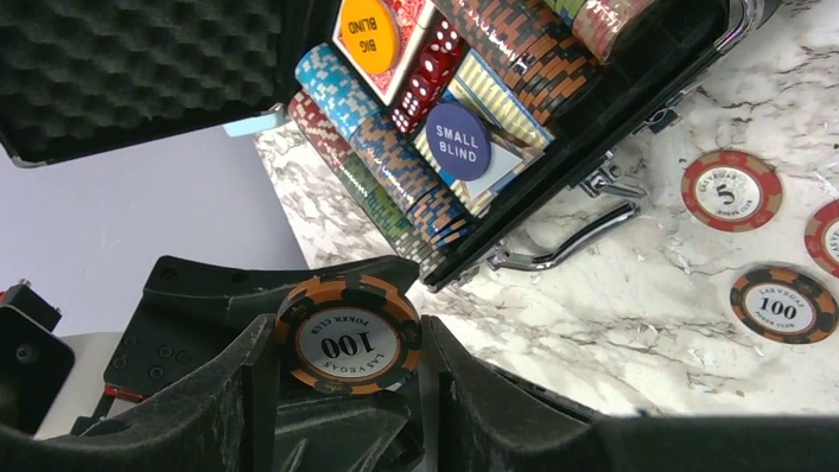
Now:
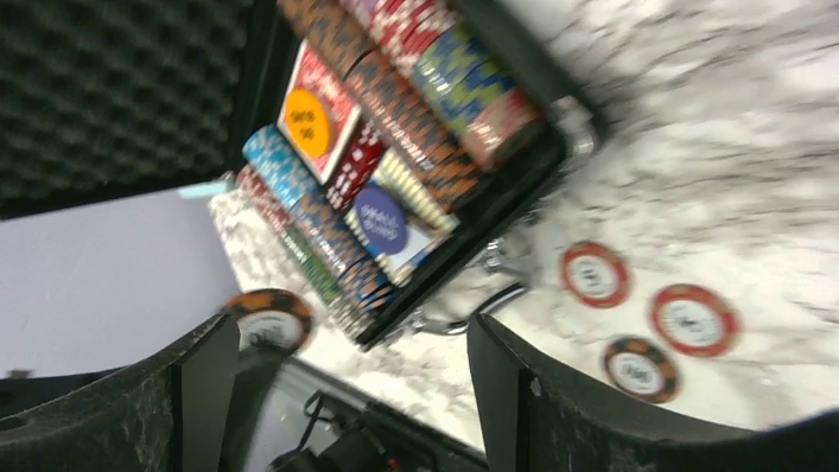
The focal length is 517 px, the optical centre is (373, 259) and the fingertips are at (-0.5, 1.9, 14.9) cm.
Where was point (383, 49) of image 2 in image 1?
out of view
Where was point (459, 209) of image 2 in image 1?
[558, 118]
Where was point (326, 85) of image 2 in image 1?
out of view
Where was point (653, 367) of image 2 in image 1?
[804, 300]
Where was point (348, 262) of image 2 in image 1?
[417, 193]
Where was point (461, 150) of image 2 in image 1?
[568, 40]
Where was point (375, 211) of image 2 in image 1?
[450, 131]
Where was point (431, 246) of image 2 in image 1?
[520, 166]
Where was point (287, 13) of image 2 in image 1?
out of view
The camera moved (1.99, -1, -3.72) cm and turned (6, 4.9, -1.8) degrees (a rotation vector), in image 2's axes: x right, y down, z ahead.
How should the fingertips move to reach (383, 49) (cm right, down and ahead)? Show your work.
Same point in image 1: out of view, so can't triangulate
Estimated depth ≈ 26.6 cm
Right of the camera = (x − centre x) × depth ÷ focal length = (383 − 373) × 26.6 ÷ 517 = 0.5 cm
Down from the camera = (y − centre y) × depth ÷ focal length = (49 − 259) × 26.6 ÷ 517 = -10.8 cm
From the fingertips = (right, down, depth) − fingertips = (0.5, -10.8, 26.6) − (-0.5, 1.9, 14.9) = (1.0, -12.7, 11.7) cm
If I closed now, would that point be between the fingertips? no
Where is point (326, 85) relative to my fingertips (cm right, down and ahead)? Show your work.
Same point in image 1: out of view, so can't triangulate
Estimated depth ≈ 34.5 cm
Right of the camera = (x − centre x) × depth ÷ focal length = (326 − 373) × 34.5 ÷ 517 = -3.1 cm
Down from the camera = (y − centre y) × depth ÷ focal length = (85 − 259) × 34.5 ÷ 517 = -11.6 cm
From the fingertips = (right, down, depth) − fingertips = (-3.1, -11.6, 34.5) − (-0.5, 1.9, 14.9) = (-2.6, -13.5, 19.6) cm
If I closed now, would that point be between the fingertips? no
